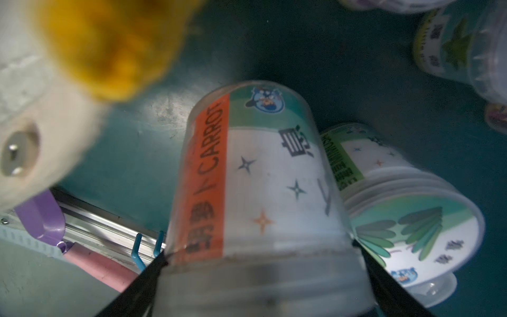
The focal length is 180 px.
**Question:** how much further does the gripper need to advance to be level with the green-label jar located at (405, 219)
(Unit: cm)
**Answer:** Approximately 0.7 centimetres.

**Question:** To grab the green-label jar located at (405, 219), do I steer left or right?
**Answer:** It's right for the green-label jar located at (405, 219).

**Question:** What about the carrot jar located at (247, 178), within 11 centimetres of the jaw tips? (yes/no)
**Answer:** Yes

